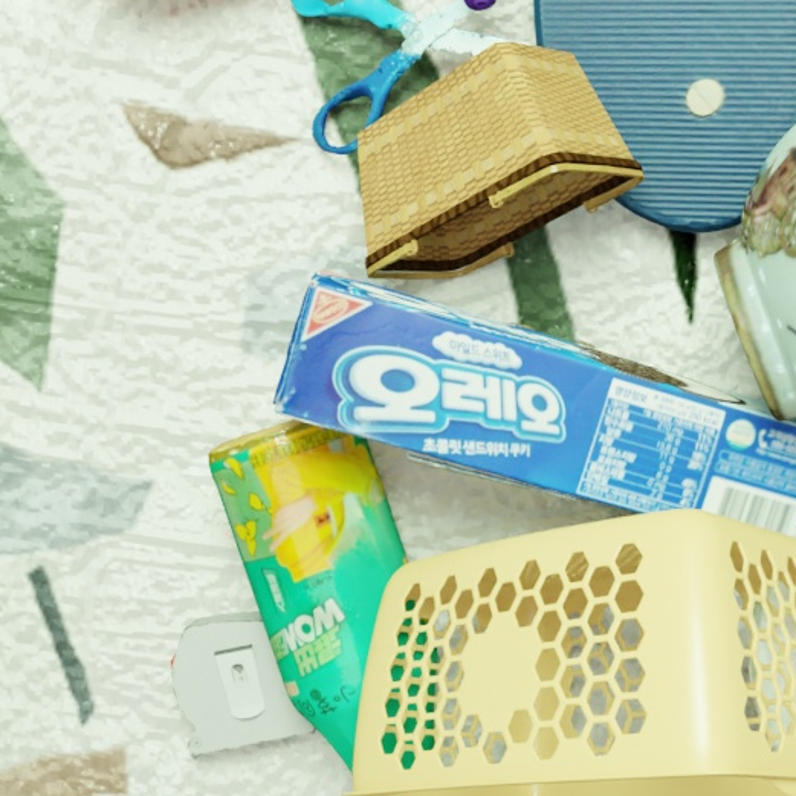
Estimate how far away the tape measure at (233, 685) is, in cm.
63.9
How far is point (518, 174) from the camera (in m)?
0.543
